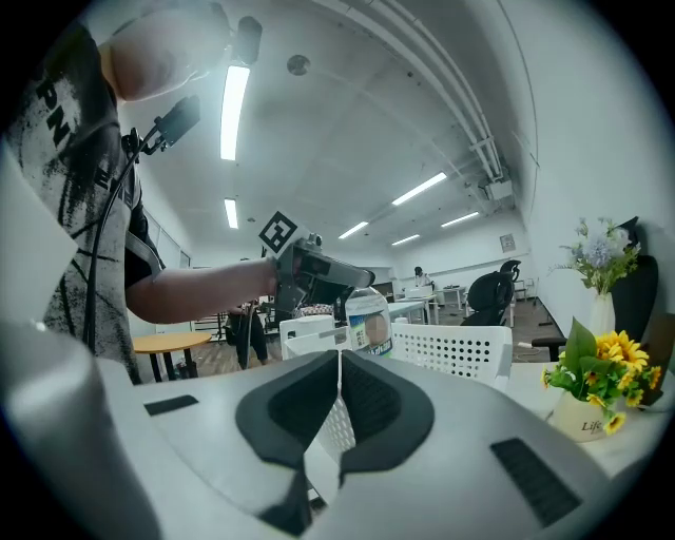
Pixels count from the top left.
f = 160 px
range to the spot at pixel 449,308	489 centimeters.
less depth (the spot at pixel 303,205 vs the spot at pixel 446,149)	The spot at pixel 446,149.
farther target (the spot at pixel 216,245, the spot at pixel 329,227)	The spot at pixel 329,227.
